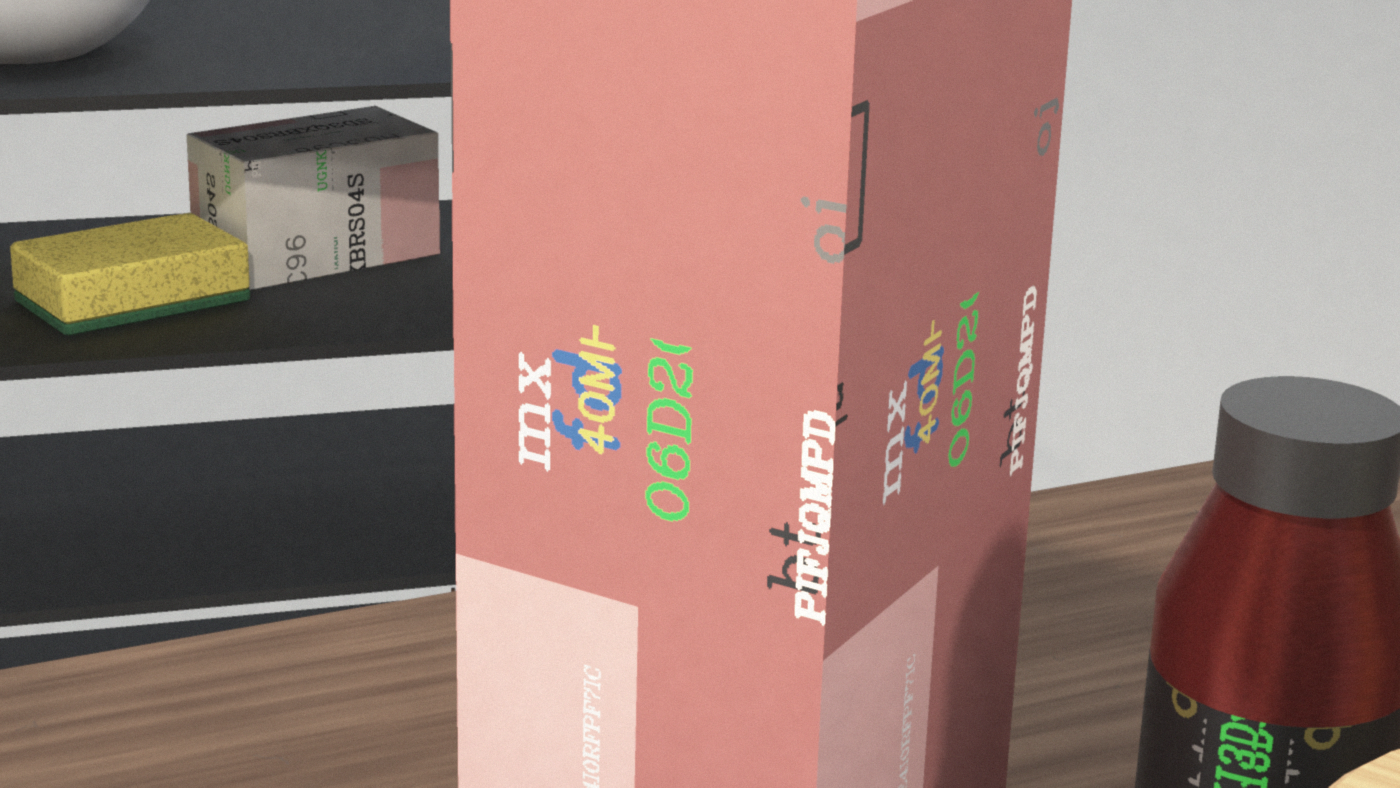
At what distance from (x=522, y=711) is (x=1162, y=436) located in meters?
2.32

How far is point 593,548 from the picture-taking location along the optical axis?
0.38m

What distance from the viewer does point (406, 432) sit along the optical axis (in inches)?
59.08

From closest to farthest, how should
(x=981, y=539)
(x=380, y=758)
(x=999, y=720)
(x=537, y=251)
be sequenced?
(x=537, y=251)
(x=981, y=539)
(x=999, y=720)
(x=380, y=758)

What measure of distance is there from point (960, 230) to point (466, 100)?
0.262ft

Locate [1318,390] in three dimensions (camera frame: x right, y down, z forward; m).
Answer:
(0.104, -0.001, 0.401)

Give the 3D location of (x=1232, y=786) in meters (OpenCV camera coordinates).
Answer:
(0.088, 0.065, 0.397)

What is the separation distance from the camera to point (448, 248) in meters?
1.41

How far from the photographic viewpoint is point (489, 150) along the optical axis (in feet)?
1.21

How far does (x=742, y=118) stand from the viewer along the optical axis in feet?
1.13

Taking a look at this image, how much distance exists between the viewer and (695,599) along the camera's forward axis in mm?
375

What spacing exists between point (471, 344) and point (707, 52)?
0.07 meters

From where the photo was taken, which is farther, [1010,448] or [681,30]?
[1010,448]

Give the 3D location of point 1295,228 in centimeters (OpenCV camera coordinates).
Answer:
(84.7, -23.5, 340.7)

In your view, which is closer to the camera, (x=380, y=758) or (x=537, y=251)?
(x=537, y=251)

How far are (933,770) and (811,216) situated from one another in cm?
12.0

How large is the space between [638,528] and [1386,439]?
120 millimetres

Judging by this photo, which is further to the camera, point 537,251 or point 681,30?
point 537,251

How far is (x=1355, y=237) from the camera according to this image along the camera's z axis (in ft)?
11.07

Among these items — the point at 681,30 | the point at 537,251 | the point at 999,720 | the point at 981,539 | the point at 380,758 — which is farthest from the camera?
the point at 380,758

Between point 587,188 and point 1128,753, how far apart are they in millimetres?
221

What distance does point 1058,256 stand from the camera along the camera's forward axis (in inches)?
128.14

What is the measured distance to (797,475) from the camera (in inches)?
14.08
